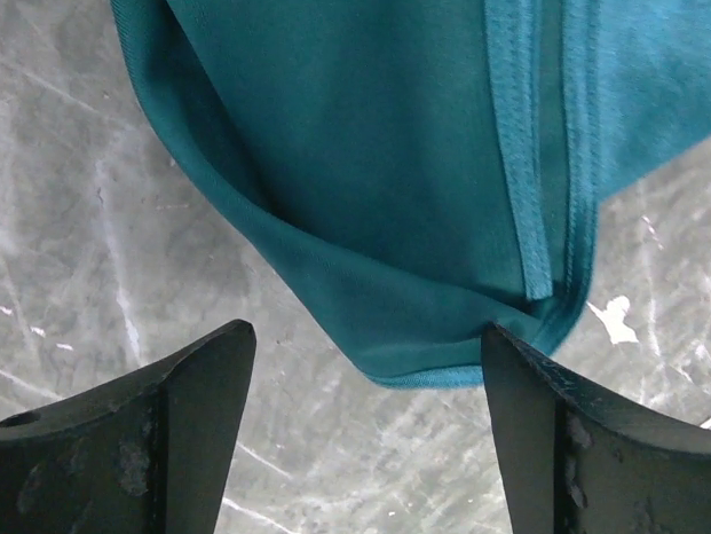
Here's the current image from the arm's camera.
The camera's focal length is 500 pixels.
**Judge whether pixel 74,53 lies more than 7 cm away from the camera. (Y/N)**
Y.

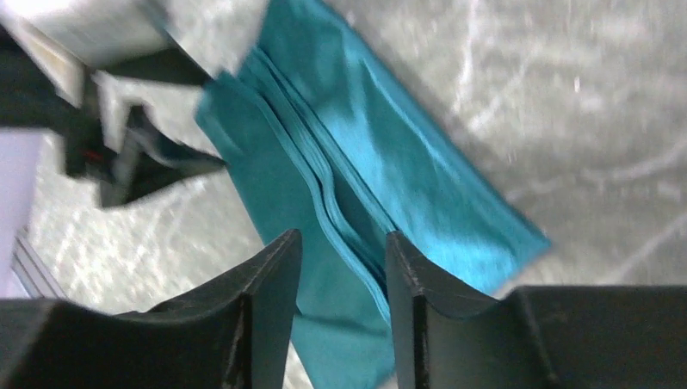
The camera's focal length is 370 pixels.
**Judge whether pixel 523,61 lies more than 40 cm away from the camera. (Y/N)**
N.

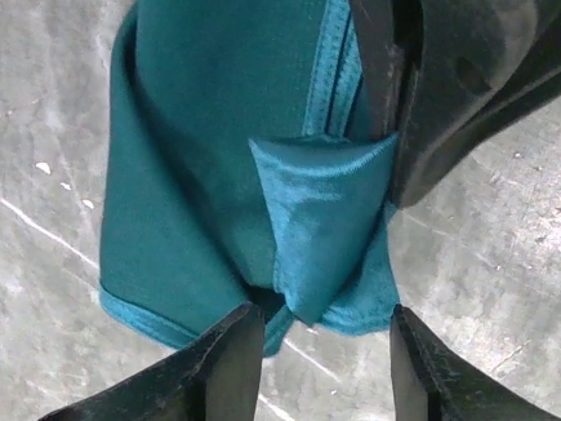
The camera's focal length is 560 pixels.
**Judge whether pixel 76,53 lies more than 51 cm away from the camera. (Y/N)**
N.

